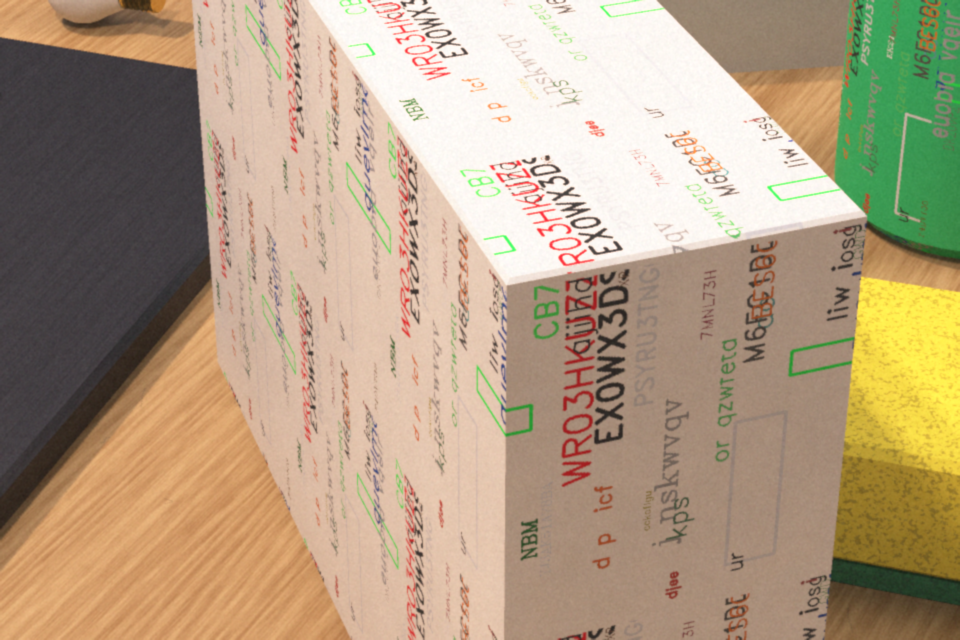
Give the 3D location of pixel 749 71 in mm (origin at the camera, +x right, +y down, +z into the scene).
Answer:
(83, -77, 743)

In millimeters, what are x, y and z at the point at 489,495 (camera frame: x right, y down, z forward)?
(2, 29, 394)

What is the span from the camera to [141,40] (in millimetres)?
761

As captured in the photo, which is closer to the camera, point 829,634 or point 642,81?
point 642,81

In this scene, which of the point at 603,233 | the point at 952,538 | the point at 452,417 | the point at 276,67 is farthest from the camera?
the point at 952,538

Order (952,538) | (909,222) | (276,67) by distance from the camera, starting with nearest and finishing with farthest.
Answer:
(276,67), (952,538), (909,222)

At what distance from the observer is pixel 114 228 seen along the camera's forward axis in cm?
64.0

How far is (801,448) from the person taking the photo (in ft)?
1.320

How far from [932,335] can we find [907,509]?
2.01 inches

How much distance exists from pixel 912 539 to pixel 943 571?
0.010m

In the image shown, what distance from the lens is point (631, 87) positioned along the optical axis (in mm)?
416

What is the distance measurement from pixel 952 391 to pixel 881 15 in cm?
13.3

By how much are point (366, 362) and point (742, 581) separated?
8.8cm

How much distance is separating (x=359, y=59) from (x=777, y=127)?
2.98 inches

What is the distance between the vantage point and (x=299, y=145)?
1.564ft

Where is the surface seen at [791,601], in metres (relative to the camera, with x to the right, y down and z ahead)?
(0.055, 0.049, 0.421)

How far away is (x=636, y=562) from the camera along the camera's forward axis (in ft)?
1.322

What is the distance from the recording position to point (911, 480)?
1.681ft

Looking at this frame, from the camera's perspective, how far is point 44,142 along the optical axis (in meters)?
0.680

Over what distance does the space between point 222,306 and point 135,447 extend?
0.133ft

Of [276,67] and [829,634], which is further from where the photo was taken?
[829,634]

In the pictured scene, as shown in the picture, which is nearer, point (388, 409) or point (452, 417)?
point (452, 417)

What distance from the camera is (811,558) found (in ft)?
1.368
